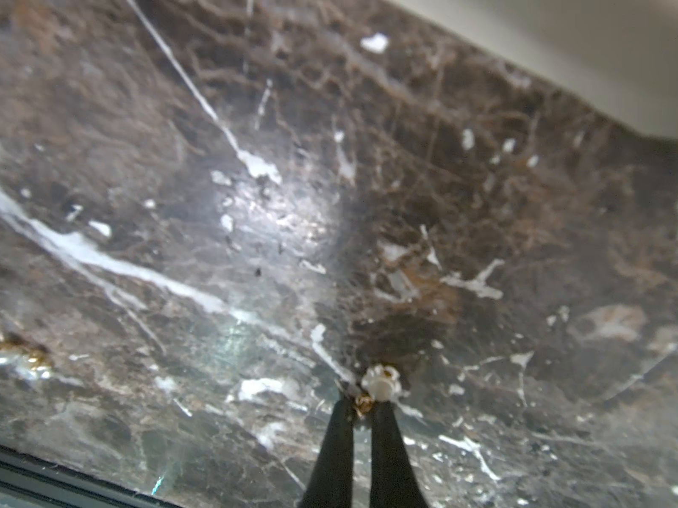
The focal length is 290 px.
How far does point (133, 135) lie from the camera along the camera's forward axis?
2.77 inches

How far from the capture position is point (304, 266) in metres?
0.077

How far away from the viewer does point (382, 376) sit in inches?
3.47

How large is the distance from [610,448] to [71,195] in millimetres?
174

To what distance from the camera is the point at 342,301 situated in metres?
0.079

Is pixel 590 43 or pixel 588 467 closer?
pixel 590 43

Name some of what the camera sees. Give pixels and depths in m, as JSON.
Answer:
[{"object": "earring", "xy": [380, 383], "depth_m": 0.088}, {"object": "table", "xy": [529, 175], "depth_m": 0.055}]

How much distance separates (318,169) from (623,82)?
58 mm

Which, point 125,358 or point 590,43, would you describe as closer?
point 590,43

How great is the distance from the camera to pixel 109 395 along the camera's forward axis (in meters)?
0.126

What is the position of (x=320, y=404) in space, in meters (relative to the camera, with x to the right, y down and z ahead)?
(-0.006, 0.050, 0.102)

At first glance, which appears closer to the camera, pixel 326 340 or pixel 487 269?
pixel 487 269

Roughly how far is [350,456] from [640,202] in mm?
83

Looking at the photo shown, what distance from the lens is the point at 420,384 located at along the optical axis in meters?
0.088

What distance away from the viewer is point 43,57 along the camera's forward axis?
0.067 metres

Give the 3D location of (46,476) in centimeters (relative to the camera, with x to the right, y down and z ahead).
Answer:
(-16.3, 11.6, 17.5)

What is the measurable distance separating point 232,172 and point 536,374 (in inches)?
3.76

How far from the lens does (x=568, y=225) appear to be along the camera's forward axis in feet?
0.188
